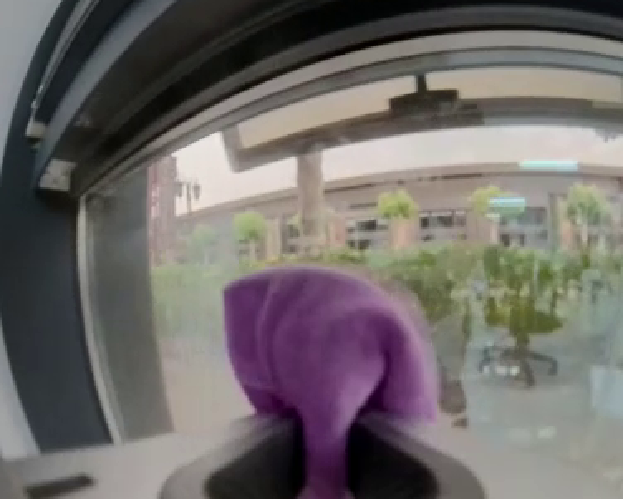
The distance from the purple cloth at [327, 352] to pixel [98, 347] is 393 millimeters.
From the viewpoint of this photo, pixel [393, 325] is 85 millimeters away.
By my estimate, the purple cloth at [327, 352] is 84 millimeters from the camera.
From the lens, pixel [313, 388] is about 80 millimeters away.
For pixel [396, 388] versus pixel [98, 347], closer to the camera is pixel [396, 388].
From the lens, pixel [368, 433] is about 69 millimeters away.
